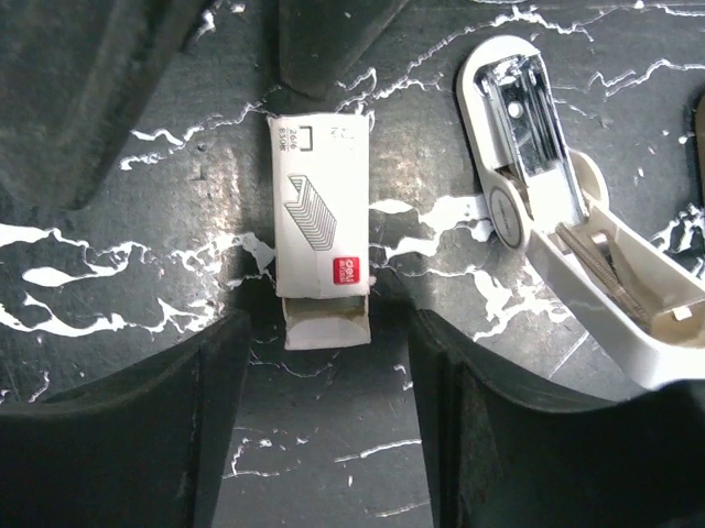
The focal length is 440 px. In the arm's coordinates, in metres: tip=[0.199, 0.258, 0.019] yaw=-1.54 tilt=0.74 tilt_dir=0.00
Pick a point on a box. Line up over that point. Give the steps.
Box: at (320, 149)
Where the gripper would land: (329, 316)
Gap right in the image ≈ -0.003 m
Gap up in the image ≈ 0.054 m
Image right, in the arm's axes = (cos(yaw), sin(yaw)) = (cos(-1.54), sin(-1.54)) = (0.031, -1.000)
Image up, in the arm's axes = (-sin(yaw), cos(yaw)) = (1.000, 0.031)
Move = gap right × image right + gap up × image up = -0.003 × (0.031, -1.000) + 0.054 × (1.000, 0.031) = (0.054, 0.005) m
Goal = tip + move = (0.199, 0.258) + (0.054, 0.005) = (0.253, 0.263) m
Distance to move = √(0.054² + 0.005²) = 0.054 m
Lined up to begin with (within 0.02 m)? 0.054 ≥ 0.02, so no
